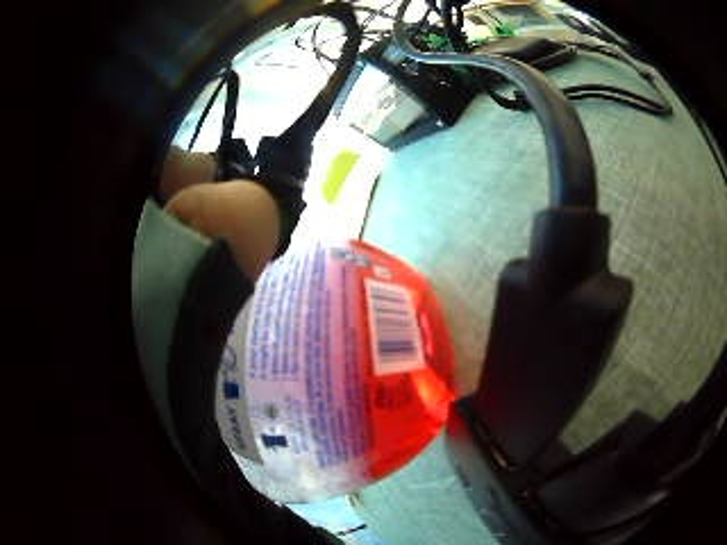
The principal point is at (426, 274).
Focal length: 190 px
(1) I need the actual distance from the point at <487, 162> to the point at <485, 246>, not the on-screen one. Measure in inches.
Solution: approximately 2.3 in
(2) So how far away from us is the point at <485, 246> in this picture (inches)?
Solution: approximately 3.4 in
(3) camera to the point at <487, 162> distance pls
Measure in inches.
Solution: approximately 3.9 in
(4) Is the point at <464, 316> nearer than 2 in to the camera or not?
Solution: no
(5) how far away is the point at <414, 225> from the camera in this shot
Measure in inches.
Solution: approximately 5.2 in
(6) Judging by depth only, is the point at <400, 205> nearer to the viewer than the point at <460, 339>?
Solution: no
